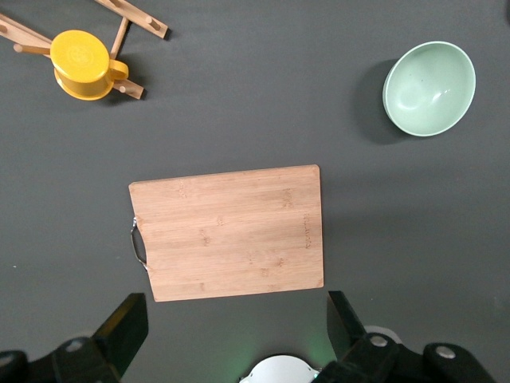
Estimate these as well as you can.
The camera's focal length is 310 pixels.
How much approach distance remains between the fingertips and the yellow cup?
24.2 centimeters
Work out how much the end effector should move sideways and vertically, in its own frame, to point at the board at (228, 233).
4.3 centimeters to the left, then 4.2 centimeters down
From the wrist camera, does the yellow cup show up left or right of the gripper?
Left
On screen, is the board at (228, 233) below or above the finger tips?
Above
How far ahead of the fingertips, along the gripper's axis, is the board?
39.2 centimeters
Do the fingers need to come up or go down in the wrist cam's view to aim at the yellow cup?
Up
